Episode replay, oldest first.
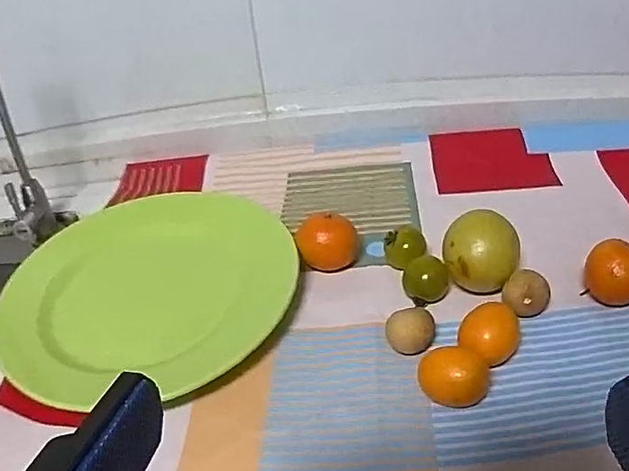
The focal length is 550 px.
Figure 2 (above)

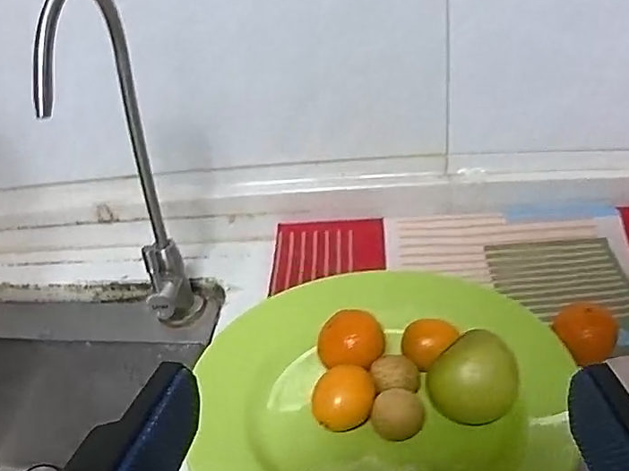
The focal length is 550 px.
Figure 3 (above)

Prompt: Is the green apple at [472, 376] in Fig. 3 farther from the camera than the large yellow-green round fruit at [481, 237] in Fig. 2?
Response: no

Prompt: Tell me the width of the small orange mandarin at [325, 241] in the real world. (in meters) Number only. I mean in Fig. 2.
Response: 0.04

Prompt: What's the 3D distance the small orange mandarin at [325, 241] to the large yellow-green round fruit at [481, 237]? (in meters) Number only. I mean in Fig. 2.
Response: 0.10

